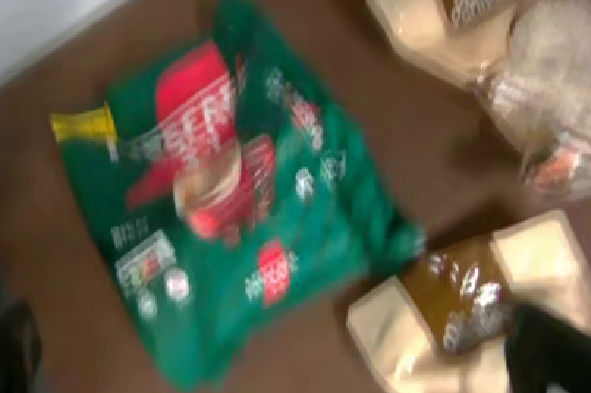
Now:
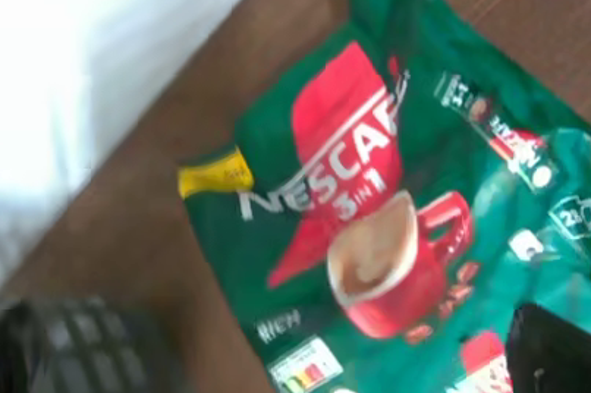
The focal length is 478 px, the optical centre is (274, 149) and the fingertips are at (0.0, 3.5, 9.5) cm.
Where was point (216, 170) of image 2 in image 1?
[86, 122]
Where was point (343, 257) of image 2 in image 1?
[187, 183]
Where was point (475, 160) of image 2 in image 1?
[281, 126]
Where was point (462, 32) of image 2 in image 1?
[285, 48]
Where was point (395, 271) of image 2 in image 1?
[222, 189]
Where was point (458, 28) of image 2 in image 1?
[285, 47]
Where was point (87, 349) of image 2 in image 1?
out of view
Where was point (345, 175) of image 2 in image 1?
[192, 132]
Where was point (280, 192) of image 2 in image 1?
[139, 139]
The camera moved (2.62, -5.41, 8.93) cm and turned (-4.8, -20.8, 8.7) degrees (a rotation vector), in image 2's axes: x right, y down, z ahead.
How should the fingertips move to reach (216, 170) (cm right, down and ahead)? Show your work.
In image 1: (86, 122)
Lens distortion: small
With the camera's turn undone = (86, 122) rotated by (4.8, 20.8, -8.7) degrees = (263, 99)
Disparity in y = 99 - 170 = -71 px
Pixels from centre = 99 - 149 = -50 px
Depth = (focal length * move down - pixels from centre * move ahead) / disparity = (478 * (-5.41) - (-50) * 8.93) / (-71) = (-2585.98 - (-446.5)) / (-71) = -2139.48 / (-71) = 30.1 cm
Right of the camera = (x - centre x) * depth / focal length = (216 - 274) * 30.1 / 478 = -3.7 cm
Down from the camera = (y - centre y) * depth / focal length = (170 - 149) * 30.1 / 478 = 1.3 cm
Offset = (right, down, depth) - fingertips = (-3.7, 1.3, 30.1) - (0.0, 3.5, 9.5) = (-3.7, -2.2, 20.6) cm
If I closed now, would that point be between the fingertips? no
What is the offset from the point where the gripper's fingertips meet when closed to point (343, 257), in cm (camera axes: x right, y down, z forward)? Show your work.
In image 1: (187, 183)
Lens distortion: small
With the camera's turn undone = (187, 183) rotated by (4.8, 20.8, -8.7) degrees = (365, 142)
Disparity in y = 142 - 257 = -115 px
Pixels from centre = 142 - 149 = -7 px
Depth = (focal length * move down - pixels from centre * move ahead) / disparity = (478 * (-5.41) - (-7) * 8.93) / (-115) = (-2585.98 - (-62.51)) / (-115) = -2523.47 / (-115) = 21.9 cm
Right of the camera = (x - centre x) * depth / focal length = (343 - 274) * 21.9 / 478 = 3.2 cm
Down from the camera = (y - centre y) * depth / focal length = (257 - 149) * 21.9 / 478 = 4.9 cm
Offset = (right, down, depth) - fingertips = (3.2, 4.9, 21.9) - (0.0, 3.5, 9.5) = (3.2, 1.4, 12.4) cm
If I closed now, would that point be between the fingertips? no
